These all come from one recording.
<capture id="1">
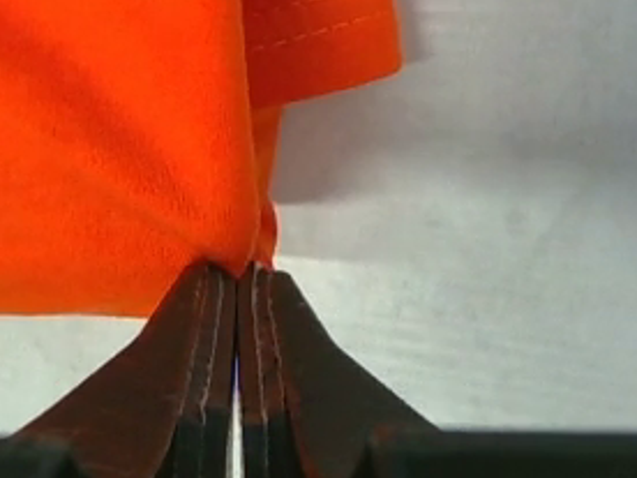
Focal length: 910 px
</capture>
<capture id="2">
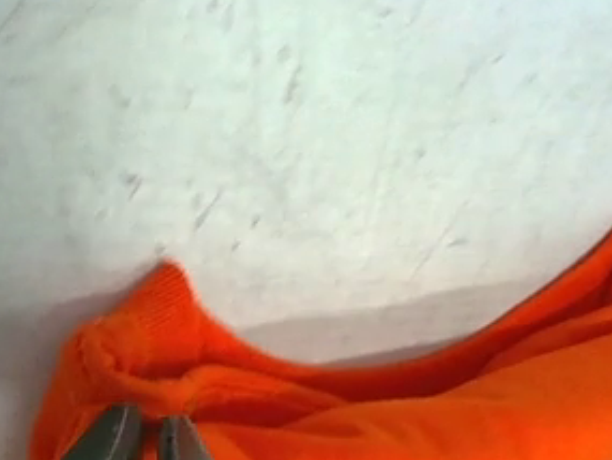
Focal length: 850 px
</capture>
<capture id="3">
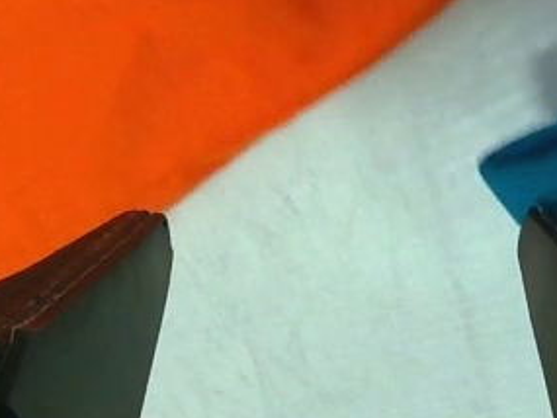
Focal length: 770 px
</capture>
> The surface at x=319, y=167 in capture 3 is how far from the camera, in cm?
20.6
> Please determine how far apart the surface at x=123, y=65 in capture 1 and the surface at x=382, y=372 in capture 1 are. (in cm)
9.9
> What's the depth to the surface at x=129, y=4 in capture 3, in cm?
20.5
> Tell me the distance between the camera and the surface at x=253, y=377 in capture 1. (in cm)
9.6
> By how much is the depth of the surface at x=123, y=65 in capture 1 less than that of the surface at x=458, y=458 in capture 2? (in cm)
6.3
